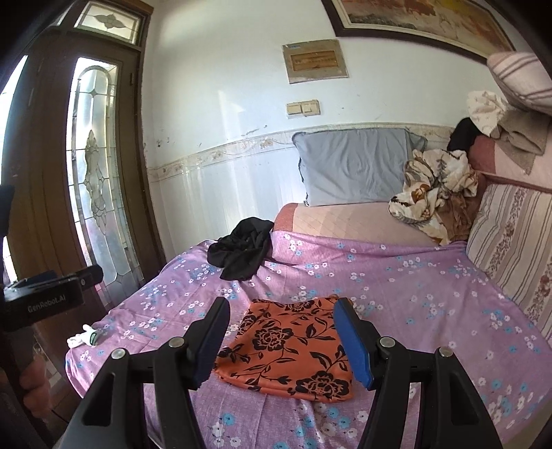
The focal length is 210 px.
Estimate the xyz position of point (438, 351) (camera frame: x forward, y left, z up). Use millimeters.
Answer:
(61, -65, -44)

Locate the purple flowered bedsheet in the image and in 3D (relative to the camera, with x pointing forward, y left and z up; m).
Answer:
(414, 297), at (0.493, -0.374, -0.152)

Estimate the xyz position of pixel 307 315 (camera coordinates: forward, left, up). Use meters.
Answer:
(0.441, -0.060, -0.158)

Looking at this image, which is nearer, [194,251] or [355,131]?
[355,131]

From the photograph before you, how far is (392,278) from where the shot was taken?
0.611 metres

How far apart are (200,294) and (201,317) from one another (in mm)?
146

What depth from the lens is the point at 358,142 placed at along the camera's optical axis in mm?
849

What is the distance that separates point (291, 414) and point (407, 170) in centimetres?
94.5

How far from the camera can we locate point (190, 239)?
1337 millimetres

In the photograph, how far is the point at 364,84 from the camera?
2.673 feet

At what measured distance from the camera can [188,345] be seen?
0.072 metres

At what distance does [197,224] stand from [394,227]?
3.665 feet

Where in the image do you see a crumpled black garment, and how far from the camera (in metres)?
(241, 254), 0.815 metres

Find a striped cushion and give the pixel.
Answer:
[510, 242]

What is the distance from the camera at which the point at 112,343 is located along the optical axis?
0.401 m

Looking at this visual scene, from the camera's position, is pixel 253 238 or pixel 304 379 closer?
pixel 304 379

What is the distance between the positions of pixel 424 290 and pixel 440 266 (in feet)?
0.581

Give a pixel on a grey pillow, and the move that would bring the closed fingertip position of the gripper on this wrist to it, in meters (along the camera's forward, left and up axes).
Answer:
(355, 166), offset (0.739, -0.338, 0.380)

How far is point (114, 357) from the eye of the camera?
0.056 meters

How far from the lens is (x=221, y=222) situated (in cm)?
123.8

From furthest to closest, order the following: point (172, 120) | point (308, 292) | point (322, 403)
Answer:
point (172, 120) > point (308, 292) > point (322, 403)
